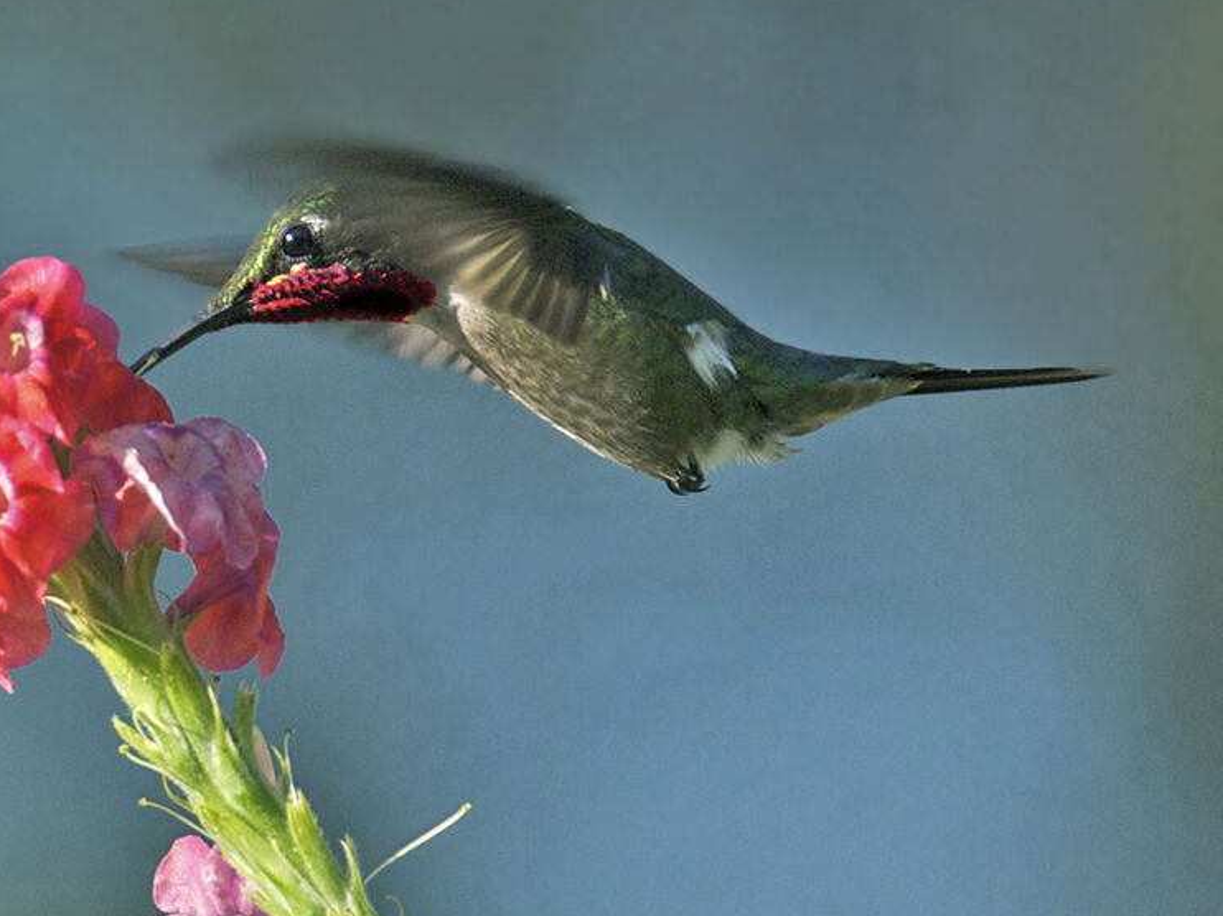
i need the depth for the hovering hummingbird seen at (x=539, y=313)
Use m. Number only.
0.170
